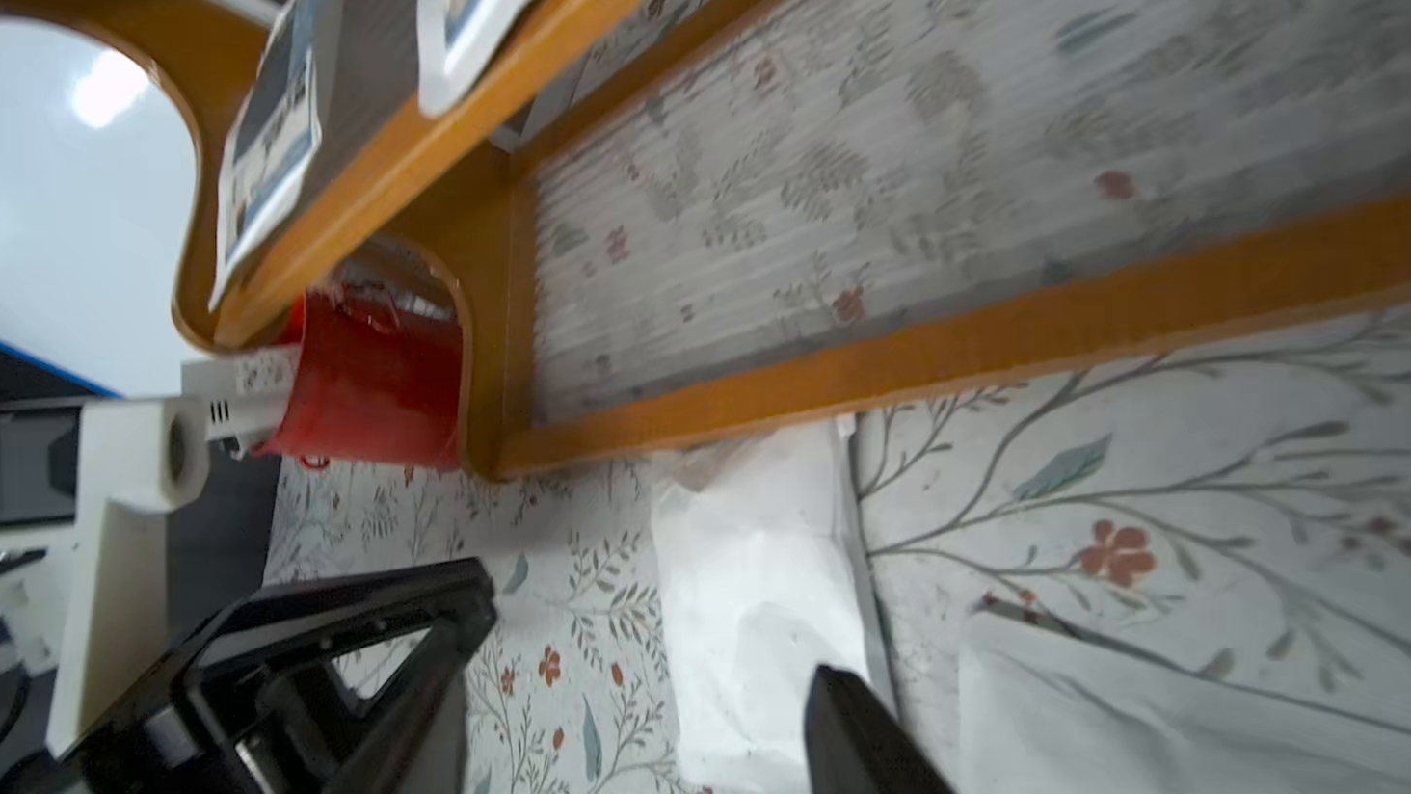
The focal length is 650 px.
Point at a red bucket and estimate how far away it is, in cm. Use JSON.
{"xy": [374, 405], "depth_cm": 35.9}
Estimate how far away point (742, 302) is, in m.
0.278
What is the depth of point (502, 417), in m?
0.355
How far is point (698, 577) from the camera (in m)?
0.256
